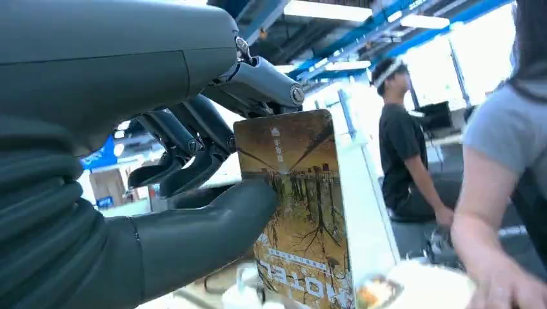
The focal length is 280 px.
- the surface at x=349, y=173 camera distance: 479 mm
- Distance (the surface at x=349, y=173, the surface at x=189, y=205): 425 mm
- viewer distance to the surface at x=189, y=205: 702 mm
